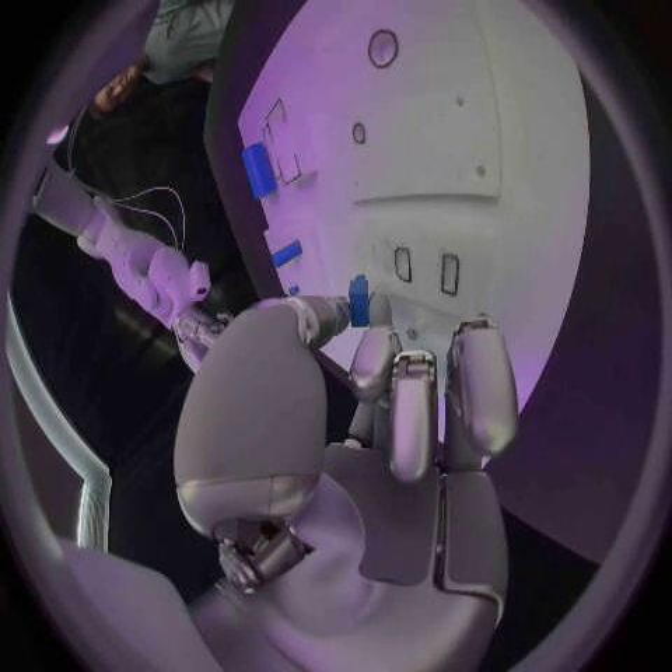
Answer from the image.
Q1. Calculate the distance from the surface at x=478, y=305 to the surface at x=464, y=209.
A1. About 5.1 cm.

Q2. Tell me which of the surface at x=228, y=198 and the surface at x=464, y=209 sits nearer to the lens.
A2. Should be the surface at x=464, y=209.

Q3. From this vantage point, how far off is the surface at x=478, y=305?
A3. The depth is 10.7 cm.

Q4. What's the camera depth reading for the surface at x=301, y=273?
A4. It's about 27.6 cm away.

Q5. Camera-to-surface at x=315, y=188 range?
A5. Somewhere near 17.2 cm.

Q6. Work out which of the surface at x=479, y=177 and the surface at x=340, y=265 is closer to the camera.
A6. The surface at x=479, y=177 is closest.

Q7. How far is it from the surface at x=479, y=177 over to the surface at x=340, y=265?
A7. Roughly 15.2 cm.

Q8. how far between the surface at x=228, y=198 and the surface at x=301, y=273
A8. Estimated: 33.6 cm.

